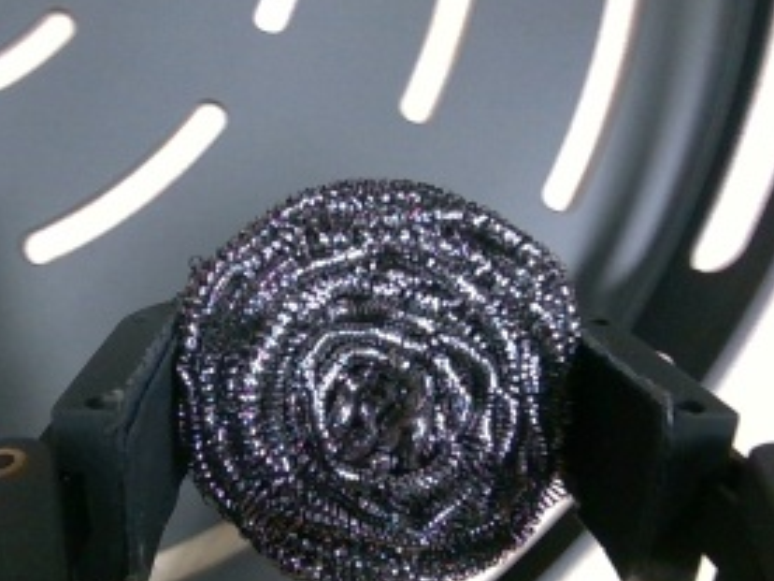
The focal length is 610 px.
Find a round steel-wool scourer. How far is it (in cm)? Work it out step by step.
Pixel: (379, 310)
Edge pixels: (179, 375), (565, 399)
Apparent size = sqrt((565 - 179)^2 + (399 - 375)^2) = 387 px
Real size ≈ 5.2 cm
Depth = focal length * real size / apparent size = 610 * 5.2 / 387 = 8.2 cm
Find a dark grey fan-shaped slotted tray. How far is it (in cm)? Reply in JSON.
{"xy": [12, 152], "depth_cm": 14.1}
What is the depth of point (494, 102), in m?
0.15
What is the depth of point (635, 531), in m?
0.07
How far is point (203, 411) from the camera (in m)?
0.08
